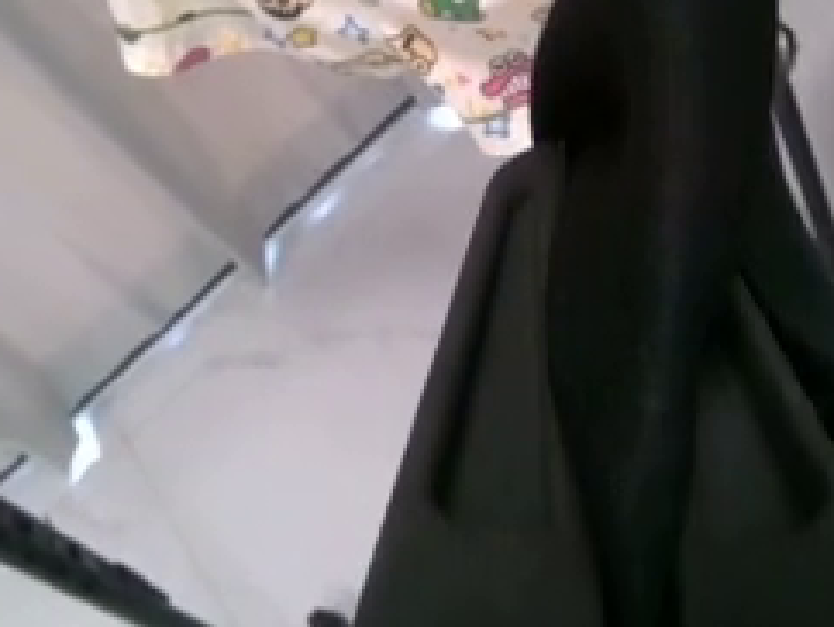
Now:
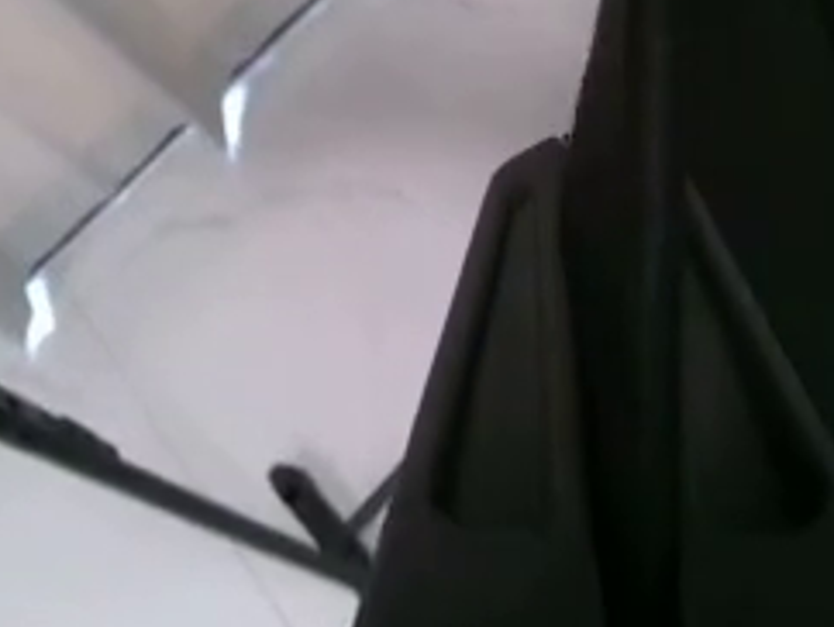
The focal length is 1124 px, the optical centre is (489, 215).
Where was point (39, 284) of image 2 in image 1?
[87, 417]
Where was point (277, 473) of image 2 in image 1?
[316, 619]
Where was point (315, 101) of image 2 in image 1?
[362, 244]
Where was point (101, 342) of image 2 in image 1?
[147, 480]
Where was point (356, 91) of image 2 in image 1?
[402, 235]
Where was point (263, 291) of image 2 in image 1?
[306, 431]
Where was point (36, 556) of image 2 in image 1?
out of view
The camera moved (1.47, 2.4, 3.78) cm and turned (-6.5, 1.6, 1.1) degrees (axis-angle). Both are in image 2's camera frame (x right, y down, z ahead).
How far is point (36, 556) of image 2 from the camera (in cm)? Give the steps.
Same point in image 1: out of view, so can't triangulate
Depth by eye ≈ 143.6 cm
